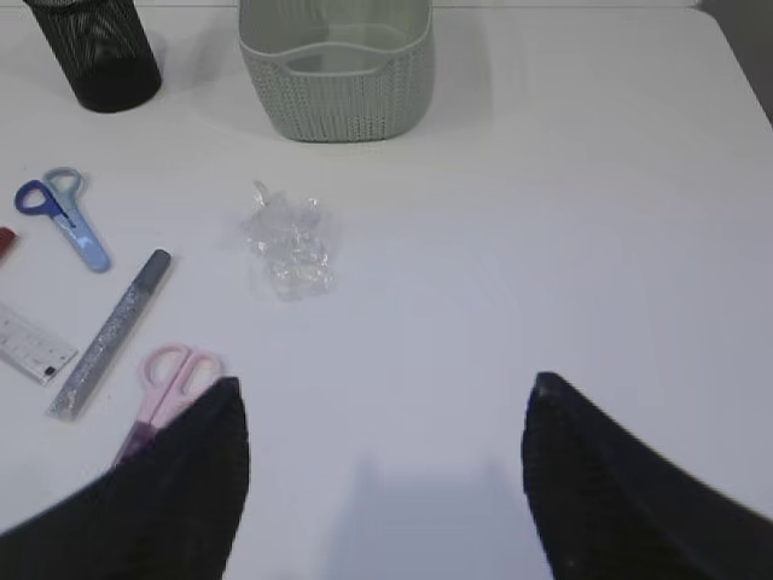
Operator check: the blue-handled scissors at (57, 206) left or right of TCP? left
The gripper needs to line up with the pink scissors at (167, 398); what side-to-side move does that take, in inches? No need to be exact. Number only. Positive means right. -5
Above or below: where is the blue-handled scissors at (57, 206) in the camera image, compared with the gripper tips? above
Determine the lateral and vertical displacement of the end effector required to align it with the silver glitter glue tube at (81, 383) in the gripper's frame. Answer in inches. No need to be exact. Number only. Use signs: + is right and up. [-7, -6]
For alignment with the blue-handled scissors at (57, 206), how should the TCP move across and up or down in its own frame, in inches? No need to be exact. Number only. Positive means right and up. [-10, -3]
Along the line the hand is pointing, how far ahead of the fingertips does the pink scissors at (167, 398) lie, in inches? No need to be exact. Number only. 8
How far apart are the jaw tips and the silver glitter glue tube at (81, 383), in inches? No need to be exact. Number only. 13
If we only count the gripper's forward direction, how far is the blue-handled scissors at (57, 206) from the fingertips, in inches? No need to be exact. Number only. 14
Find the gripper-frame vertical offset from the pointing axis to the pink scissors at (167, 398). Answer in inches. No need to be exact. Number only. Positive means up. -6
